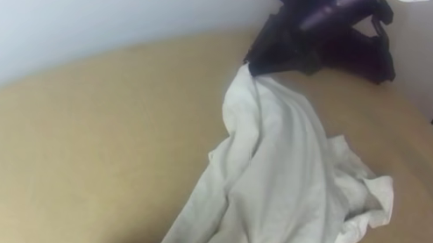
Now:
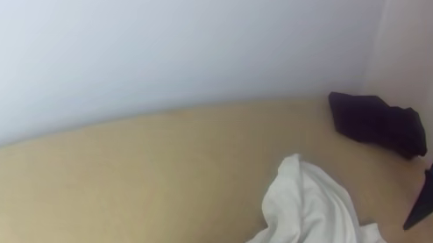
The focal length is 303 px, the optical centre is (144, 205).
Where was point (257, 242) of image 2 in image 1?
[220, 150]
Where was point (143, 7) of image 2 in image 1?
out of view
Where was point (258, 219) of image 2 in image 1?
[221, 132]
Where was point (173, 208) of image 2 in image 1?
[137, 130]
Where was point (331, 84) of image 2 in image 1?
hidden
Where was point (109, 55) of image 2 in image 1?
[66, 3]
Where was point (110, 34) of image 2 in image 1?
out of view
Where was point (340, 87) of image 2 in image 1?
hidden
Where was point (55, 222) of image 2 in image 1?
[27, 156]
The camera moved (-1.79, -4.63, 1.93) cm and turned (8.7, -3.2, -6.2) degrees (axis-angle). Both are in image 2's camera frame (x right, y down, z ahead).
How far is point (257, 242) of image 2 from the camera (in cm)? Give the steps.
Same point in image 1: (220, 150)
Lens distortion: too large to triangulate
Estimated depth ≈ 36.6 cm
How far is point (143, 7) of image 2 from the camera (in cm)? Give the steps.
Same point in image 1: out of view, so can't triangulate
Estimated depth ≈ 51.3 cm
